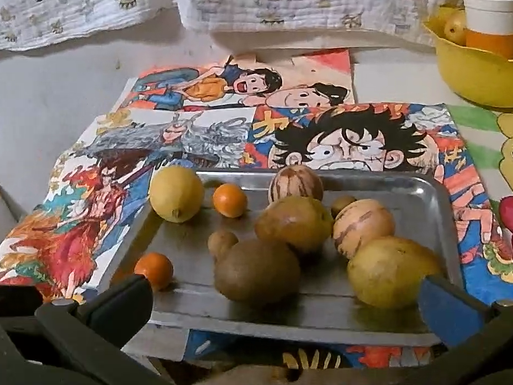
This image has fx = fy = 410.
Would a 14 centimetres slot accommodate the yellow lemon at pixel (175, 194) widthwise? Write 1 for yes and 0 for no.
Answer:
1
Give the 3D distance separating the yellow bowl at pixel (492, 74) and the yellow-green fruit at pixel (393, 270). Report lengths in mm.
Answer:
Approximately 329 millimetres
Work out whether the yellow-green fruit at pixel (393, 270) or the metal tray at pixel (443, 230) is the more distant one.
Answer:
The metal tray
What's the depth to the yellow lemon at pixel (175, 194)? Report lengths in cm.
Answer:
Approximately 38.2 centimetres
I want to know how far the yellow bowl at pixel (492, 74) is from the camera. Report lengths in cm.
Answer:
Approximately 46.6 centimetres
